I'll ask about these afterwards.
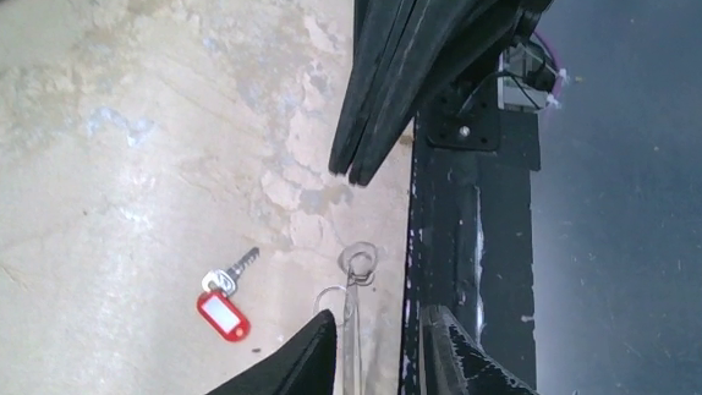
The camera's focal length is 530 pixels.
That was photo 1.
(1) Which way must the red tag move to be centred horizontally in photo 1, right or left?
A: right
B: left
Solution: A
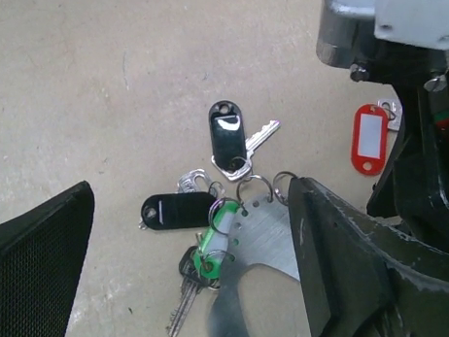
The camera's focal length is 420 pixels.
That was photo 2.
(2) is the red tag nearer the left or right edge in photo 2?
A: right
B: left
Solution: A
